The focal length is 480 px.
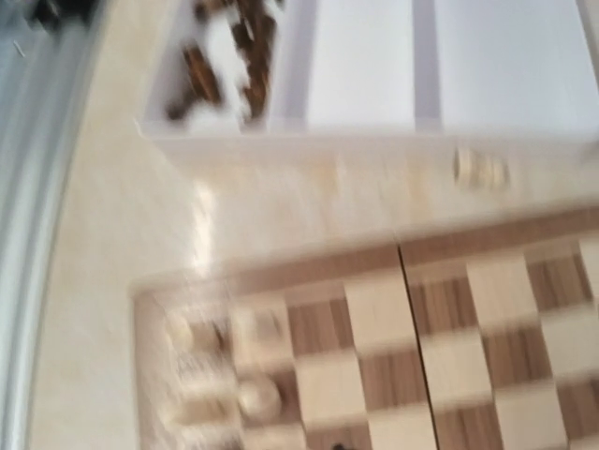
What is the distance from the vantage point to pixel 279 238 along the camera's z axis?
0.27m

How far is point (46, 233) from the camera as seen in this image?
304 millimetres

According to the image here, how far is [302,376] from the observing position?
219mm

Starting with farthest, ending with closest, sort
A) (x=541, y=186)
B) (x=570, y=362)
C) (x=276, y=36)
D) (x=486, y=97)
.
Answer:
(x=276, y=36), (x=486, y=97), (x=541, y=186), (x=570, y=362)

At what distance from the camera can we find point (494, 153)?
263 millimetres

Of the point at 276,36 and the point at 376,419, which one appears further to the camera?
the point at 276,36

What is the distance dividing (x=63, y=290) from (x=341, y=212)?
18.2 cm

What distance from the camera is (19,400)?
0.870 ft

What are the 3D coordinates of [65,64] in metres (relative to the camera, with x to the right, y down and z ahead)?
(-0.189, -0.132, 0.359)

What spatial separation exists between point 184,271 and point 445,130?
0.550 feet

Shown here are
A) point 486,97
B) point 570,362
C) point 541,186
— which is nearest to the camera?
point 570,362

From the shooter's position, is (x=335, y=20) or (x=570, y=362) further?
(x=335, y=20)

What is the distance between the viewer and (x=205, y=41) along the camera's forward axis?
33.3 cm

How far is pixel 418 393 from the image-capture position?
0.21 metres

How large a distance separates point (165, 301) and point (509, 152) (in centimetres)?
21.1

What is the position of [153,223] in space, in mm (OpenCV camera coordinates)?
(-88, -1, 291)

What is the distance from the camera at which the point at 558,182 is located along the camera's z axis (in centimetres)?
25.4

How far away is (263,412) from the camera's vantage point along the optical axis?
0.21 metres

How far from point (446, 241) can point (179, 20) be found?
9.21 inches

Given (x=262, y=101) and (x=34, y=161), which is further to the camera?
(x=34, y=161)

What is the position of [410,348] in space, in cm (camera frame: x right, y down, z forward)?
(5.3, 5.7, 21.4)

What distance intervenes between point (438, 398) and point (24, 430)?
24.3 cm

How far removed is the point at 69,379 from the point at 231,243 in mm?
129
